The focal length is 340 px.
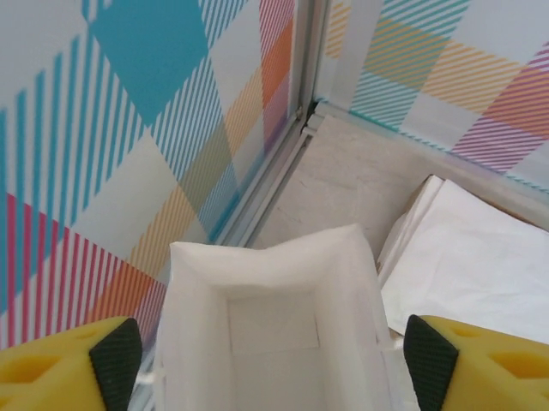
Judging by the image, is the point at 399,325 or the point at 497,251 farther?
the point at 497,251

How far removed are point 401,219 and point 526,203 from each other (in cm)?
21.1

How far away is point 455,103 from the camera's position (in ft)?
1.51

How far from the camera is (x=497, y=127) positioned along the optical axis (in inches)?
18.05

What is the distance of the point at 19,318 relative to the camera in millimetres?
205

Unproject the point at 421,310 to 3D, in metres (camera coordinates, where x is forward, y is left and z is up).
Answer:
(0.371, -0.168, -0.115)

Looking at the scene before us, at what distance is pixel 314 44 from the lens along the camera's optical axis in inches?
18.43

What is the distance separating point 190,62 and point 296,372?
35.2 centimetres

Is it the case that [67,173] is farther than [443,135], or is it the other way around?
[443,135]

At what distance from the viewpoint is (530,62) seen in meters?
0.37

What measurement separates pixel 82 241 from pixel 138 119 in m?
0.09

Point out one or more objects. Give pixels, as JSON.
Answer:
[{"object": "paper bag", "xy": [351, 291]}]

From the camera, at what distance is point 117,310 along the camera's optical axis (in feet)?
1.06

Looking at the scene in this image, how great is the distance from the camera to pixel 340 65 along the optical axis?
49.9 centimetres

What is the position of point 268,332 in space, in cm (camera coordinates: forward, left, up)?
(41.6, 0.2, -15.6)

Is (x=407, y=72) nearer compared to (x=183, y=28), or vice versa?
(x=183, y=28)

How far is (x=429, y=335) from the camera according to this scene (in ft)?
0.26

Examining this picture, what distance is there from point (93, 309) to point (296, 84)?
1.390ft
